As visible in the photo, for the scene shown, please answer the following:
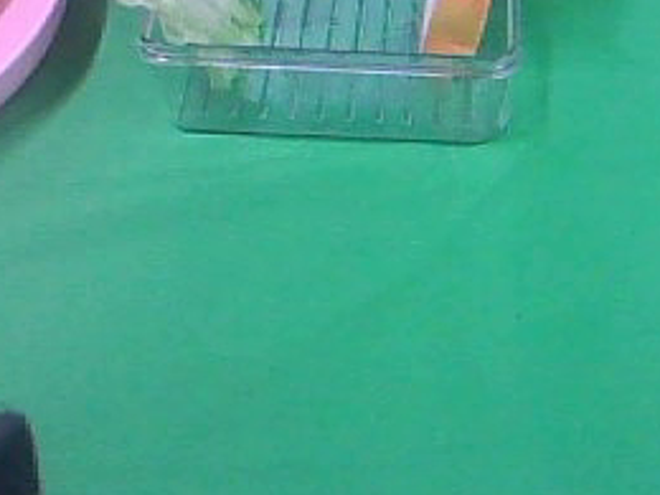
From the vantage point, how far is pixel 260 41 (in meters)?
0.49

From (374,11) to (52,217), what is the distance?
15.0cm

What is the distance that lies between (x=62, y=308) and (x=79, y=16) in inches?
5.47

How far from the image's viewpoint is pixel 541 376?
40.2 cm

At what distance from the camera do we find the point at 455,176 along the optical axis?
0.45 meters

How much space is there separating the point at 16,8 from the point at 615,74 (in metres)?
0.23

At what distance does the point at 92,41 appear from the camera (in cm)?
50.0

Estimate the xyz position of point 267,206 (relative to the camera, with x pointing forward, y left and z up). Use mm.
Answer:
(447, 22, 14)

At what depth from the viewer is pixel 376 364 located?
408 millimetres

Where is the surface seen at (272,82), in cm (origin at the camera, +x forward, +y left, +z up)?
(44.3, 2.0, 5.8)

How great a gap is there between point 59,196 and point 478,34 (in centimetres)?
16.0

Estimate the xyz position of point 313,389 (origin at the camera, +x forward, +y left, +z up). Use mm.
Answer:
(404, 5, -44)

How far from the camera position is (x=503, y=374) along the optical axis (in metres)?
0.40

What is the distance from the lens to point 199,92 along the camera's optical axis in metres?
0.45

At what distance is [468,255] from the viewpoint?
431 millimetres

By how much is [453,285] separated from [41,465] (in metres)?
0.14

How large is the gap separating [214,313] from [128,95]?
0.348 ft

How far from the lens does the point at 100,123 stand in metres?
0.47
